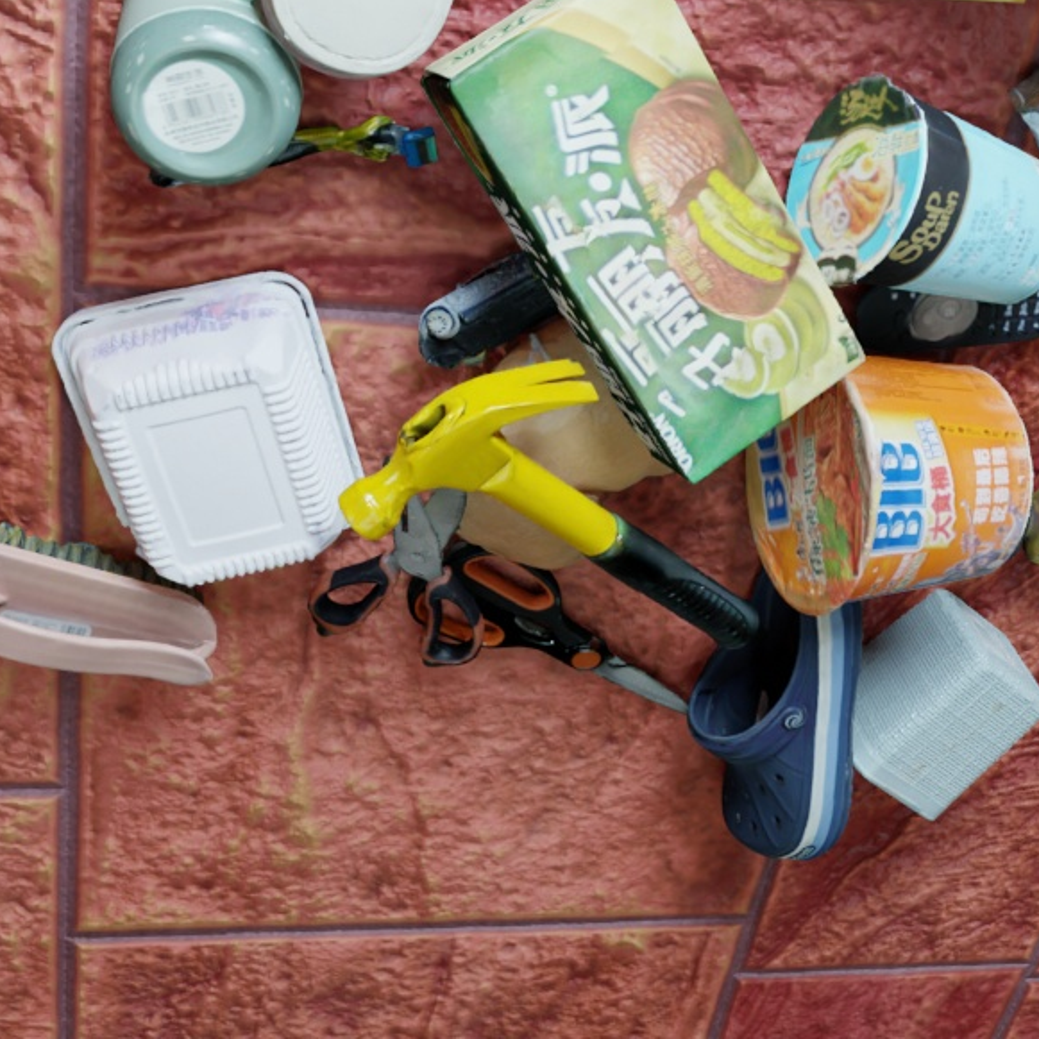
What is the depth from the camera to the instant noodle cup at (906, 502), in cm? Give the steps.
Opposite edges: (745, 486), (1035, 486)
True size parallel to the image plane ≈ 16.3 cm
Size in the image = 1035 - 745 = 290 px
Focal length ≈ 1640 px
Distance = focal length × true size / size in the image = 1640 × 16.3 / 290 = 92.2 cm
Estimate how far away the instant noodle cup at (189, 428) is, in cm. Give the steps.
Opposite edges: (172, 289), (254, 574)
True size parallel to the image plane ≈ 15.9 cm
Size in the image = √((254 - 172)² + (574 - 289)²) = 297 px
Distance = focal length × true size / size in the image = 1640 × 15.9 / 297 = 87.8 cm
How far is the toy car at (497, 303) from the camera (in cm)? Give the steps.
Opposite edges: (420, 352), (544, 280)
True size parallel to the image plane ≈ 7.6 cm
Size in the image = √((544 - 420)² + (352 - 280)²) = 143 px
Distance = focal length × true size / size in the image = 1640 × 7.6 / 143 = 87.2 cm
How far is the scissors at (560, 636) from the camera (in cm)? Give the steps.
Opposite edges: (407, 599), (686, 700)
True size parallel to the image plane ≈ 18.7 cm
Size in the image = √((686 - 407)² + (700 - 599)²) = 297 px
Distance = focal length × true size / size in the image = 1640 × 18.7 / 297 = 103.3 cm
